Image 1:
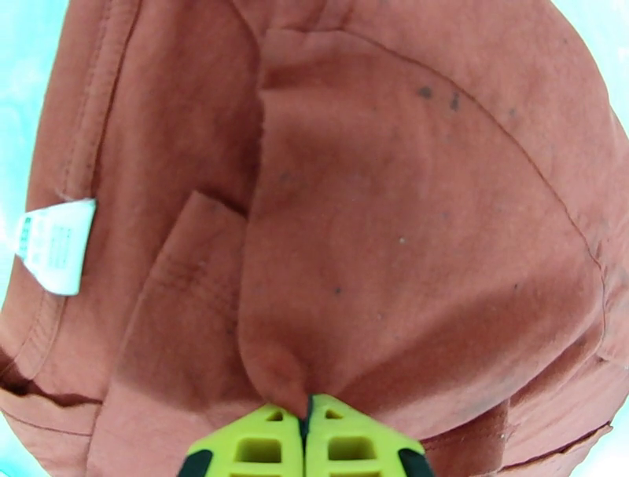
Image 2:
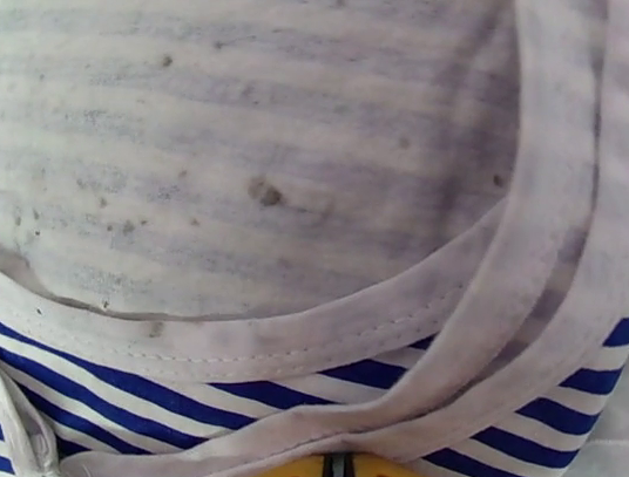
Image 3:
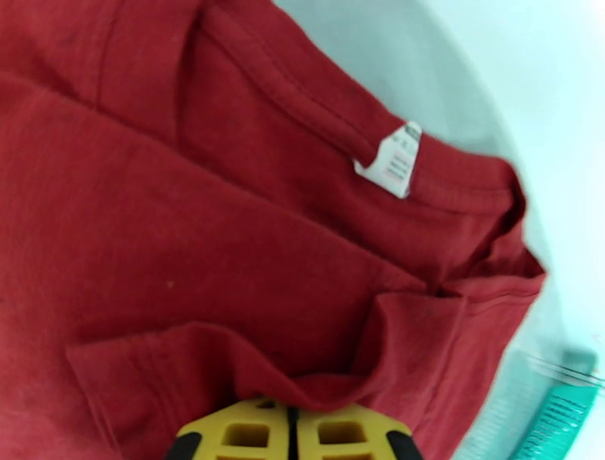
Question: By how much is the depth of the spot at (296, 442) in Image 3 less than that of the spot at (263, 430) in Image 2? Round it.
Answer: 1 in

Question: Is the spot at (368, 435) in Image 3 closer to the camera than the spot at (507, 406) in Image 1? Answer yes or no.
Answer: yes

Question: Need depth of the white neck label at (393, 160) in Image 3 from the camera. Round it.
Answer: 4 in

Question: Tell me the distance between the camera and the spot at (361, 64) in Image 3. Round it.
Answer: 4 in

